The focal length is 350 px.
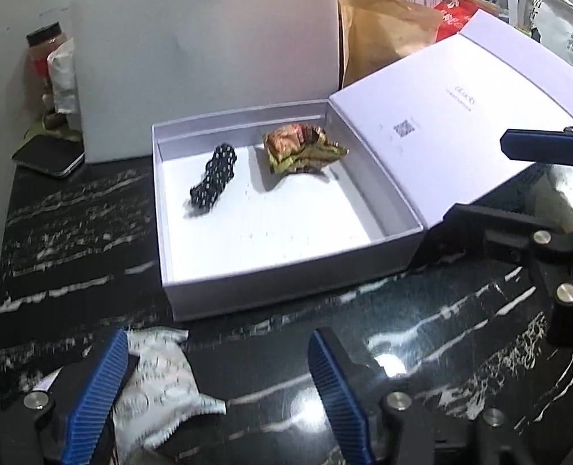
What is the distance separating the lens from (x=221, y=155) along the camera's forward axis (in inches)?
14.74

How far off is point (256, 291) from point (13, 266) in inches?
10.44

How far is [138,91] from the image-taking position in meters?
0.371

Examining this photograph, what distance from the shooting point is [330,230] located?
34.4cm

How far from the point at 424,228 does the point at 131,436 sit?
0.909ft

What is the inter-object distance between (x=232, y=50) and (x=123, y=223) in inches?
9.24

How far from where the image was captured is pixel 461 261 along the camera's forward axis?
33.3 centimetres

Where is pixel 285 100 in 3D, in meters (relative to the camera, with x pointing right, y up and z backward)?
(0.003, 0.161, -0.410)

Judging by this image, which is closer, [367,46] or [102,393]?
[102,393]

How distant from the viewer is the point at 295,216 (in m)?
0.353

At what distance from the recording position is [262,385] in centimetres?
24.5

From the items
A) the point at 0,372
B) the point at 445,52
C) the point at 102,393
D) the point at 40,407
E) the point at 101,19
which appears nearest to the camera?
the point at 40,407

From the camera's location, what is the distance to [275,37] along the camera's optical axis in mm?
365

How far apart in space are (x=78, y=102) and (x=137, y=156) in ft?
0.402

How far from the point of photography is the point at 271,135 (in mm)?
390

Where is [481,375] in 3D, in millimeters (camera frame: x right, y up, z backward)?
(178, -121, -256)

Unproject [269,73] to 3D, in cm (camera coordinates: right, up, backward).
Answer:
(-1.4, 19.0, -38.8)

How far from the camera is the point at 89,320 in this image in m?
0.263

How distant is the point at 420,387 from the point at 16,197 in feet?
1.647

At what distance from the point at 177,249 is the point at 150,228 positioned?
44 millimetres

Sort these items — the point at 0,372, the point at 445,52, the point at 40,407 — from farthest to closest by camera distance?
the point at 445,52
the point at 0,372
the point at 40,407

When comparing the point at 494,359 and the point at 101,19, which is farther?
the point at 101,19

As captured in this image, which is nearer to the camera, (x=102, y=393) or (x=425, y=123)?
(x=102, y=393)
